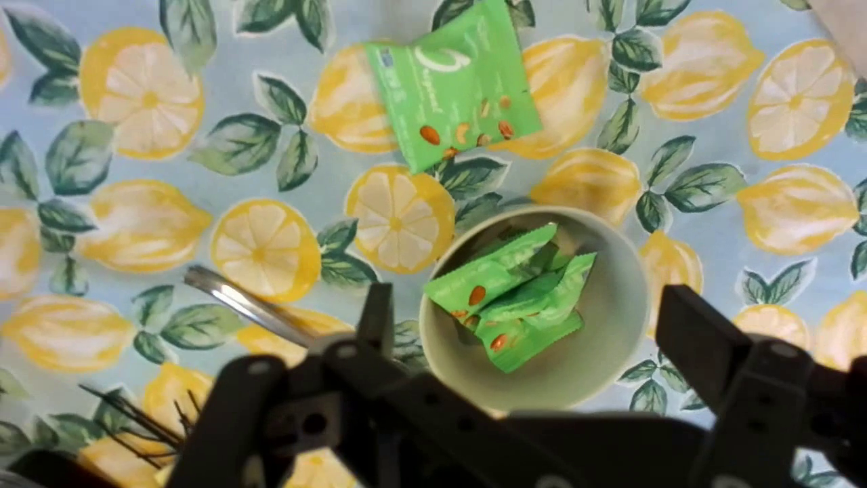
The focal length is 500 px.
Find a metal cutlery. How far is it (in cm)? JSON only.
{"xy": [248, 306], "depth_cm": 35.5}
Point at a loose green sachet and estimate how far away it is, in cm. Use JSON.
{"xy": [457, 89], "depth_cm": 29.8}
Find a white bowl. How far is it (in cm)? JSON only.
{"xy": [599, 352], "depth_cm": 33.0}
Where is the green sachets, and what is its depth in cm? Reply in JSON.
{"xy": [521, 298], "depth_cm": 31.0}
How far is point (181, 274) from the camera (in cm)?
35.0
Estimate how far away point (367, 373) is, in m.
0.107
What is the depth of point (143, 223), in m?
0.337
